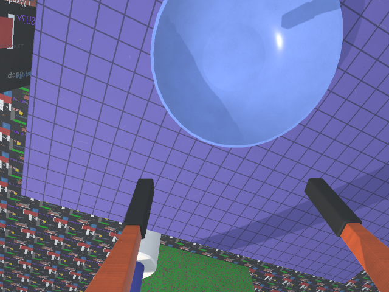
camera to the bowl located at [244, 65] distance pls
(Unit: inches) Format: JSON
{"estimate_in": 10.5}
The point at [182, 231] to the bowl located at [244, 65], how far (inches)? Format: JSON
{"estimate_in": 12.7}
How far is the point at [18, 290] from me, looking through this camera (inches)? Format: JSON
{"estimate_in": 59.6}
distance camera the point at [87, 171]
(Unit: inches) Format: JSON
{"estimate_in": 13.3}
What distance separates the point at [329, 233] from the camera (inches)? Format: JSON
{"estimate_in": 16.8}
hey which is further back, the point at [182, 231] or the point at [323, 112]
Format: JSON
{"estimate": "point at [182, 231]"}
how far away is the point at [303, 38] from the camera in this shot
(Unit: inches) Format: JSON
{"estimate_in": 9.1}
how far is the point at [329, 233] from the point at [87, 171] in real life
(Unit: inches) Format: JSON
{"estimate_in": 19.2}
